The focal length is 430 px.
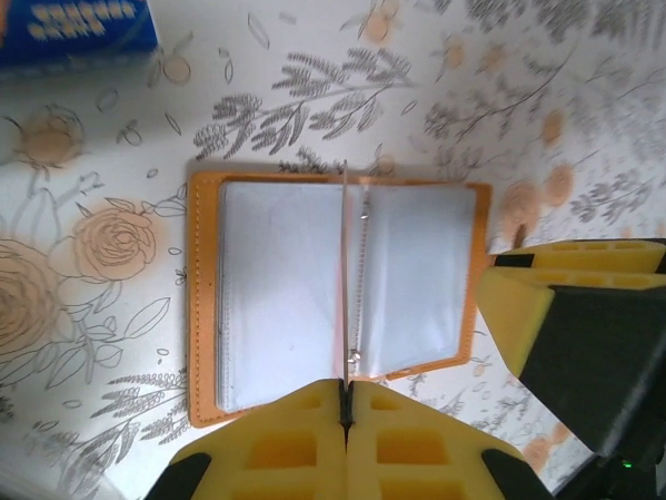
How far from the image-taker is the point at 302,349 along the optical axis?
191 mm

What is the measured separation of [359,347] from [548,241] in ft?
0.527

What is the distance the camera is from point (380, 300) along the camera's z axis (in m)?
0.208

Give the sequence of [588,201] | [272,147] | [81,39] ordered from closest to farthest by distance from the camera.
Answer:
[81,39], [272,147], [588,201]

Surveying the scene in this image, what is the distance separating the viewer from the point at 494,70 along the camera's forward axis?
22.9 cm

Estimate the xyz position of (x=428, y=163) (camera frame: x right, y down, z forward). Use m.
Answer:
(0.049, -0.044, 0.219)

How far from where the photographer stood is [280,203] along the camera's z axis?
0.599ft

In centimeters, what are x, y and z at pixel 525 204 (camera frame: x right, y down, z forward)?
(11.9, -2.8, 26.5)

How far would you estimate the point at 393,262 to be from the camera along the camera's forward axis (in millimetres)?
208

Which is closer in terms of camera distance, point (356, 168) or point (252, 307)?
point (252, 307)

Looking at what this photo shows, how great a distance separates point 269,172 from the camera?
177mm

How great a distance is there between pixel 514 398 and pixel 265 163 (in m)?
0.243

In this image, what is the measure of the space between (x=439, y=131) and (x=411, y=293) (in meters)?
0.083

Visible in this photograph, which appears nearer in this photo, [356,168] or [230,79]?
[230,79]

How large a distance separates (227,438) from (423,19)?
0.199 meters

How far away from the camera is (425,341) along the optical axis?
23.0 cm

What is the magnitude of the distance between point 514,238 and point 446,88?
10.6 cm

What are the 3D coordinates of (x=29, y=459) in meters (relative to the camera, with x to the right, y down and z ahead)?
(-0.108, 0.074, 0.155)

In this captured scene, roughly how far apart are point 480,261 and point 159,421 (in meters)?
0.180

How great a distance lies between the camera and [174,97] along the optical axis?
0.154 m

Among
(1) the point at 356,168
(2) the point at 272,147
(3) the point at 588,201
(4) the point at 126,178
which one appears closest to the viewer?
(4) the point at 126,178

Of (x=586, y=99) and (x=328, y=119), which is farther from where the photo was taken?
(x=586, y=99)

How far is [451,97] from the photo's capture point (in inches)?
8.58
